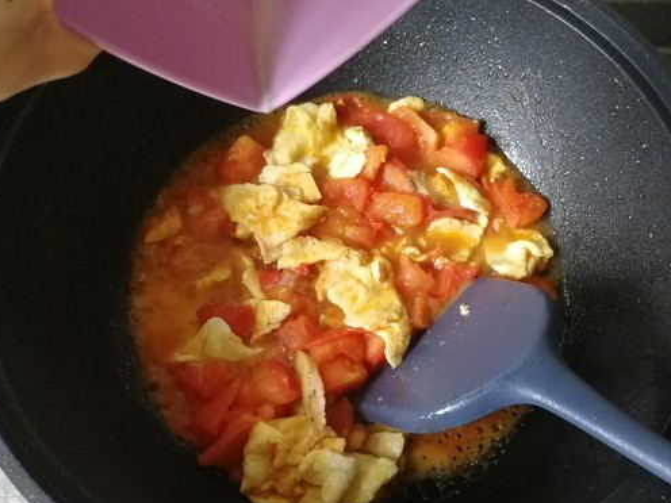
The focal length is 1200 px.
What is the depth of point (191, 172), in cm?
54.5
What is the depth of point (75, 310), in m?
0.482
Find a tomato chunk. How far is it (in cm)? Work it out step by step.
Location: (386, 131)
Endpoints: (346, 110), (418, 150)
Size in the image = √((418 - 346)² + (150 - 110)²) = 82 px
Real size ≈ 3.7 cm
Depth = focal length × real size / size in the image = 1200 × 3.7 / 82 = 54.1 cm
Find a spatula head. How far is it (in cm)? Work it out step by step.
Location: (466, 358)
Endpoints: (380, 422), (549, 298)
Size in the image = √((549 - 380)² + (422 - 298)²) = 210 px
Real size ≈ 8.1 cm
Depth = focal length × real size / size in the image = 1200 × 8.1 / 210 = 46.3 cm
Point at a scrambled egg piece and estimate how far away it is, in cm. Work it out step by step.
Location: (309, 469)
Endpoints: (244, 460), (387, 482)
Size in the image = √((387 - 244)² + (482 - 460)²) = 145 px
Real size ≈ 5.6 cm
Depth = focal length × real size / size in the image = 1200 × 5.6 / 145 = 46.3 cm
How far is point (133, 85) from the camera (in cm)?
50.3
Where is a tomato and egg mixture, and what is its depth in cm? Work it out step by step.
Location: (319, 290)
Endpoints: (210, 464), (437, 107)
Size in the image = √((437 - 210)² + (464 - 107)²) = 423 px
Real size ≈ 18.0 cm
Depth = focal length × real size / size in the image = 1200 × 18.0 / 423 = 51.1 cm
